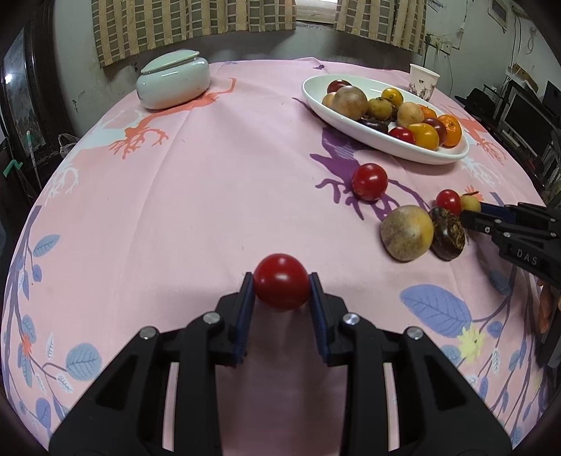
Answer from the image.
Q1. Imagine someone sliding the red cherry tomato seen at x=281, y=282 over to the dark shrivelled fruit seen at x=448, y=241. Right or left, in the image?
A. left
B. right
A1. B

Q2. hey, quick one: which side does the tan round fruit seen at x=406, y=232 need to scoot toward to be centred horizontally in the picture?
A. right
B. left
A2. B

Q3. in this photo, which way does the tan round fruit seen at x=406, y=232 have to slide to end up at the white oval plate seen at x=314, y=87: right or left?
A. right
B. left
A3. B

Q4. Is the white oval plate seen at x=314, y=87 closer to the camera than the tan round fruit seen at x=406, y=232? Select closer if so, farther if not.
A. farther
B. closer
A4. A

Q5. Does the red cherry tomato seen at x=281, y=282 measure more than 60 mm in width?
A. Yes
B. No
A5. B

